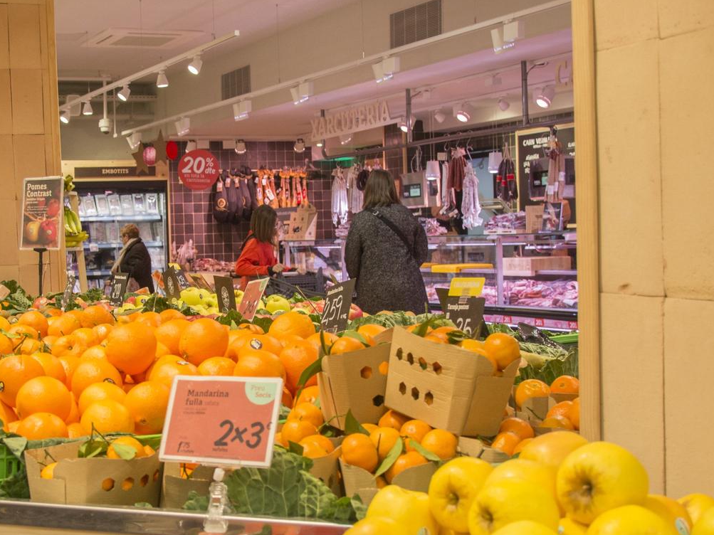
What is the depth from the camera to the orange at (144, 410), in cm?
233.0
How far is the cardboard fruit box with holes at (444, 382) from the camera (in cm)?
206.6
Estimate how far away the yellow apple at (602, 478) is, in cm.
131.3
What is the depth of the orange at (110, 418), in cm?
228.1
